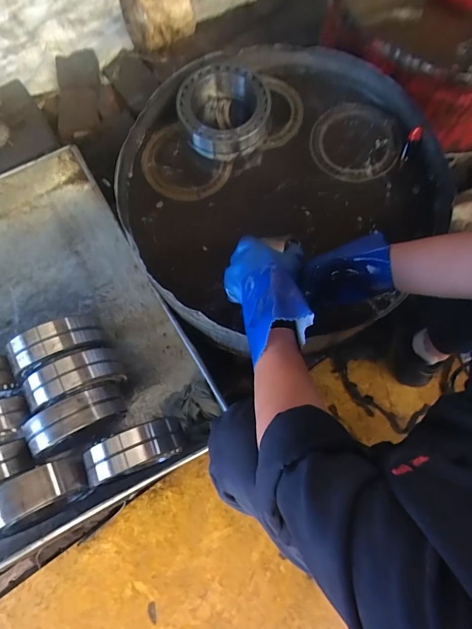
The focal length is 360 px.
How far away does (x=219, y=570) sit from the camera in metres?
0.779

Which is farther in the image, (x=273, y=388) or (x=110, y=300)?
(x=110, y=300)

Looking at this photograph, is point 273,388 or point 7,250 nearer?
point 273,388

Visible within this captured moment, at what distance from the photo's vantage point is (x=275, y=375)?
0.412 metres

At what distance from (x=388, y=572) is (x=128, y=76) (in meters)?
1.290

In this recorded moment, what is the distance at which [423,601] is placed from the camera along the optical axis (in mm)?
169

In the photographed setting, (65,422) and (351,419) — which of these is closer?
(65,422)

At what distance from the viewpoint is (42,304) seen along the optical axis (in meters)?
0.814

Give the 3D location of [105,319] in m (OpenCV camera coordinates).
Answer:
(-0.288, 0.011, 0.805)

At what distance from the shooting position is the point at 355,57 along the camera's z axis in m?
0.677

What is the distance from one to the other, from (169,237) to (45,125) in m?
0.723

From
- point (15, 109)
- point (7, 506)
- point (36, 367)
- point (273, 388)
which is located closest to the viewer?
point (273, 388)

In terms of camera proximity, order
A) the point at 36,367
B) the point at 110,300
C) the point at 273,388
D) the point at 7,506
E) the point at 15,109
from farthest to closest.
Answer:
the point at 15,109 → the point at 110,300 → the point at 36,367 → the point at 7,506 → the point at 273,388

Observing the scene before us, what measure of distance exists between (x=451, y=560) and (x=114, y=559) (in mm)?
809

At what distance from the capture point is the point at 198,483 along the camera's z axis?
0.820 meters

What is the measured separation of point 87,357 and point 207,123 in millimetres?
481

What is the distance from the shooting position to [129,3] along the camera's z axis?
1.024 m

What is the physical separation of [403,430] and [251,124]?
0.735m

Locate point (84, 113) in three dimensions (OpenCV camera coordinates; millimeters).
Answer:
(-444, -592, 1072)

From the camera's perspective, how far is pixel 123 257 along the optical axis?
2.749ft

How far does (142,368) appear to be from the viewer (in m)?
0.789

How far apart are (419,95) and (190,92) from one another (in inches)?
17.11

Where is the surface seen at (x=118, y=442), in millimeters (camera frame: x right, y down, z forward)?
(-190, 208, 590)
